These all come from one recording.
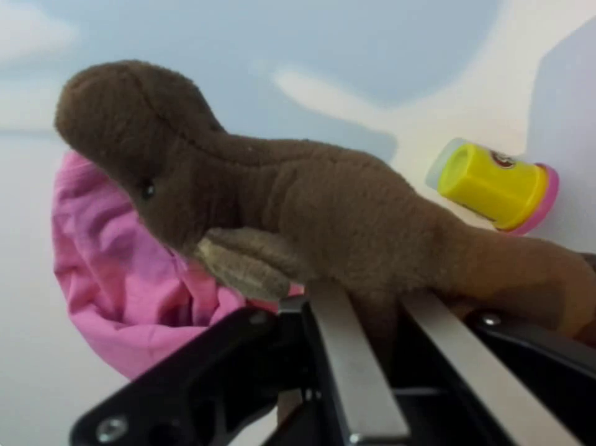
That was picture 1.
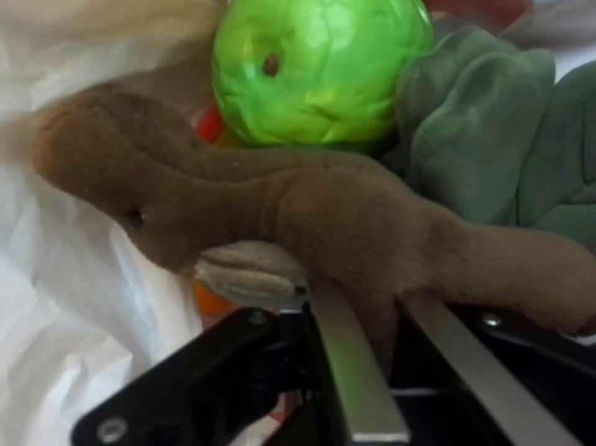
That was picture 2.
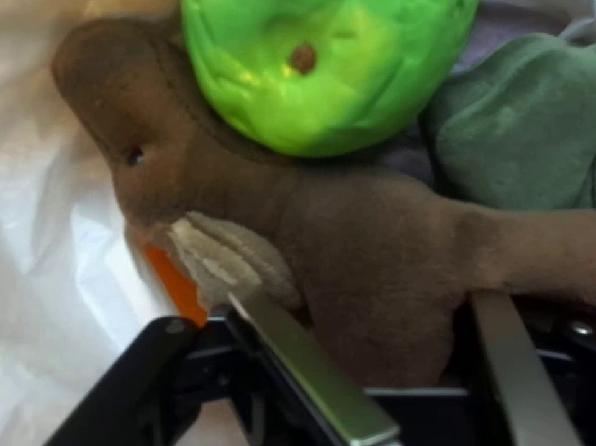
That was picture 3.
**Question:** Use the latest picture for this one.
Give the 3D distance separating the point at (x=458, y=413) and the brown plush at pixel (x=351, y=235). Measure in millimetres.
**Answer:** 47 millimetres.

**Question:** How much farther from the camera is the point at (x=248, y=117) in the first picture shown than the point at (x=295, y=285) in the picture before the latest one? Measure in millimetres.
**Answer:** 174 millimetres.

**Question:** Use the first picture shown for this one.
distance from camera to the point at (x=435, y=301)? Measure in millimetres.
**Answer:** 127 millimetres.

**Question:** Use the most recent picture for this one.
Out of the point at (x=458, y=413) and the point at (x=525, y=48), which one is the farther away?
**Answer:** The point at (x=525, y=48).

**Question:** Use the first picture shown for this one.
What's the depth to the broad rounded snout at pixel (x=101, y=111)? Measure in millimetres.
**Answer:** 118 millimetres.

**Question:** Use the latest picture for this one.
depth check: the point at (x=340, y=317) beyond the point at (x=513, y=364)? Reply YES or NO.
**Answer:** YES.

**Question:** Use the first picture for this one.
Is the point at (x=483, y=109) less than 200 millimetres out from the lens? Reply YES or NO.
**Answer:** NO.

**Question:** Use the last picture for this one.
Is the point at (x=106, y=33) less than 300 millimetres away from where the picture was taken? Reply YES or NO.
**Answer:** YES.

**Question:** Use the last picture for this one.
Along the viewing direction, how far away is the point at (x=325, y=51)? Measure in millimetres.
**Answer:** 109 millimetres.

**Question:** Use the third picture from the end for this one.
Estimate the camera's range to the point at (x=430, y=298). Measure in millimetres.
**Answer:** 129 millimetres.

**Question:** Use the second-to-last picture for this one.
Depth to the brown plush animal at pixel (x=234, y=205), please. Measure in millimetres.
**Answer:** 125 millimetres.

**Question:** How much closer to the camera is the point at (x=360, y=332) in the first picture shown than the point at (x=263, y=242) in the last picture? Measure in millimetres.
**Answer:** 21 millimetres.

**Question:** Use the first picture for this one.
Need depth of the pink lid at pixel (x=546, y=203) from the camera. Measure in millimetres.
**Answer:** 295 millimetres.

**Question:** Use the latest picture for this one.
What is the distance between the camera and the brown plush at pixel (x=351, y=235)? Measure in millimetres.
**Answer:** 118 millimetres.

